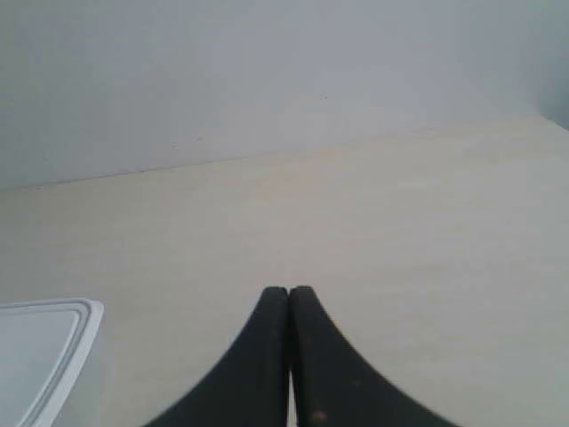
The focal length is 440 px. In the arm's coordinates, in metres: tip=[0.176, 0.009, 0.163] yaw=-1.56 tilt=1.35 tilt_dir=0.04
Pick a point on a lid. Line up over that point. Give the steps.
Lid: at (46, 335)
Where the gripper would land: below the picture
Error right in the picture ≈ -0.190 m
Error up in the picture ≈ 0.133 m
Picture right, in the arm's axes = (cos(yaw), sin(yaw)) = (cos(-1.56), sin(-1.56)) = (0.011, -1.000)
Picture up, in the arm's axes = (-sin(yaw), cos(yaw)) = (1.000, 0.011)
Move = error right * picture right + error up * picture up = -0.190 * (0.011, -1.000) + 0.133 * (1.000, 0.011) = (0.131, 0.191) m
Goal = tip + move = (0.176, 0.009) + (0.131, 0.191) = (0.307, 0.200) m
Distance to move = sqrt(0.131^2 + 0.191^2) = 0.232 m
Lined up before the move (within 0.02 m)? 0.232 >= 0.02, so no
